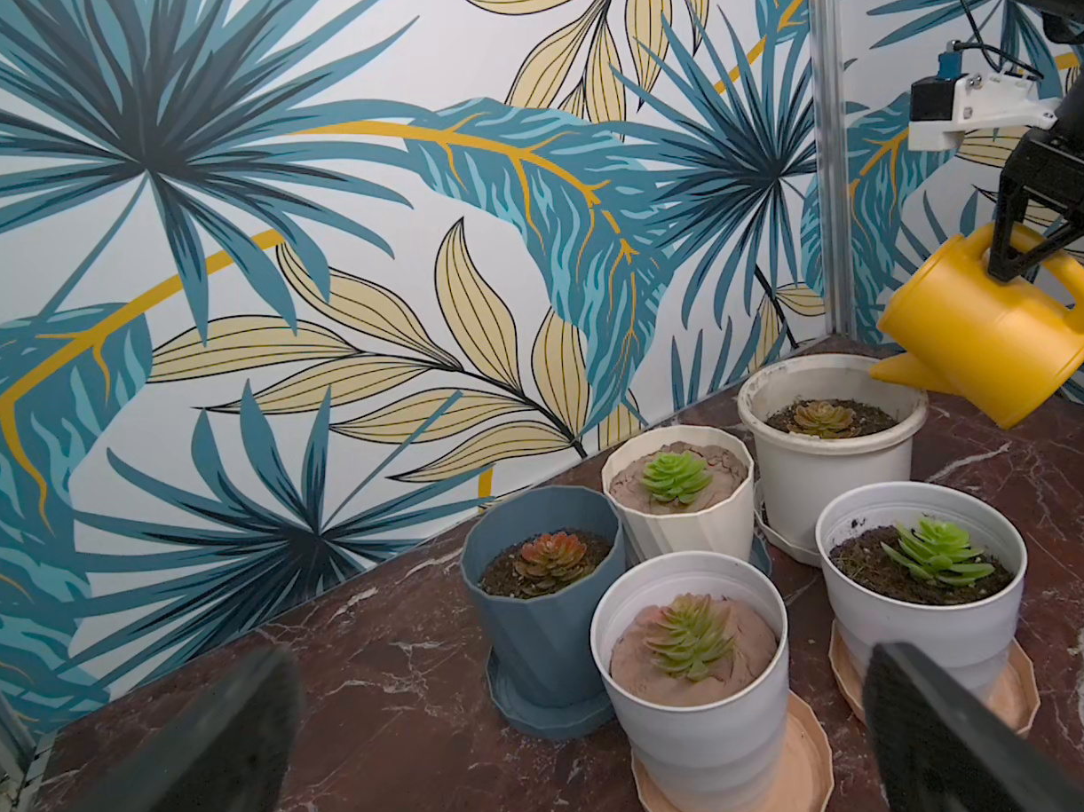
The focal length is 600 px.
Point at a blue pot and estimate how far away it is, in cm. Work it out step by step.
Pixel: (542, 630)
Endpoints: (483, 625), (624, 568)
Apparent span = sqrt((624 - 483)^2 + (625 - 568)^2) = 152 px
Actual span: about 11.5 cm
Depth = focal length * actual span / apparent span = 600 * 11.5 / 152 = 45.4 cm
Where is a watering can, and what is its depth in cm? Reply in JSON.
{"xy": [992, 342], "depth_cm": 44.2}
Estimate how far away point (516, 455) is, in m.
0.813
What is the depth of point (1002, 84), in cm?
41.0
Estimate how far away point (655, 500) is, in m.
0.538
